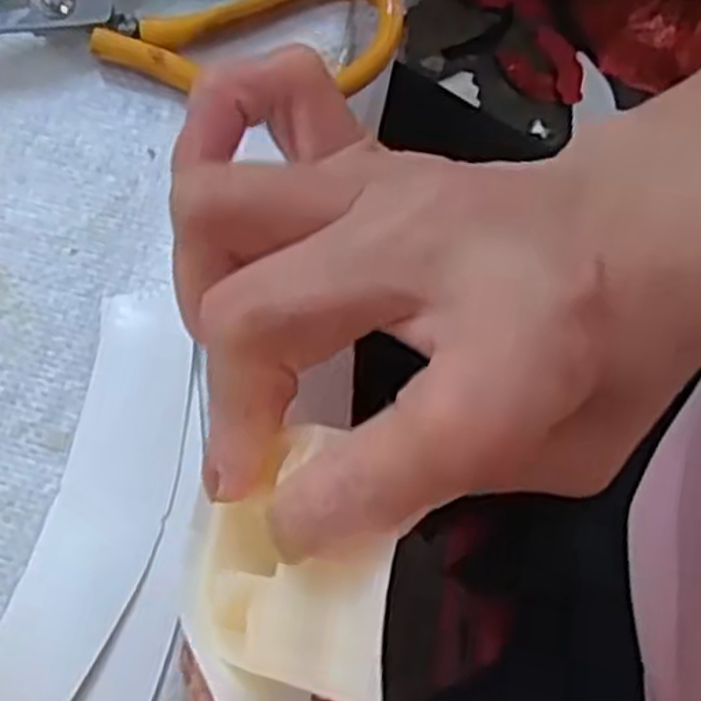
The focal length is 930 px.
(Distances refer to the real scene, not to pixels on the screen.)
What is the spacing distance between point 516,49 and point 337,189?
3.549ft

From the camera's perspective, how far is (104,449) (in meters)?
0.279

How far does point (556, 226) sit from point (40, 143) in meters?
0.211

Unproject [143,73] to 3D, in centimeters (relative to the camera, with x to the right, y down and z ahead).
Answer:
(-7.4, -9.9, 32.1)

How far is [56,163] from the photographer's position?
31.1cm

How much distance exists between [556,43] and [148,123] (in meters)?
0.983

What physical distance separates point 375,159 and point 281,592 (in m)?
0.088

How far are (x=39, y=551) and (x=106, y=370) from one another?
0.194 feet

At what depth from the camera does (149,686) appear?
26.0cm

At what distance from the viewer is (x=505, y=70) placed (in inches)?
46.25

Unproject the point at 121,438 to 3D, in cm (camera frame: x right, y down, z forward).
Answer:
(-7.1, 2.7, 28.0)

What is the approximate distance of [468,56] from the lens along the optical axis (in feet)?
3.880

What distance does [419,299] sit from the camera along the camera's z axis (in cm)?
16.6

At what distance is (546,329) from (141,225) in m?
0.188

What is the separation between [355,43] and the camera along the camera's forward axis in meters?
0.350

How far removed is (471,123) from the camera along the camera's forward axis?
50.0 centimetres

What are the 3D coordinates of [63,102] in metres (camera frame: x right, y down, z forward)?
(-0.103, -0.089, 0.319)

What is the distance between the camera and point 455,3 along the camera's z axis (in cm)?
123.0
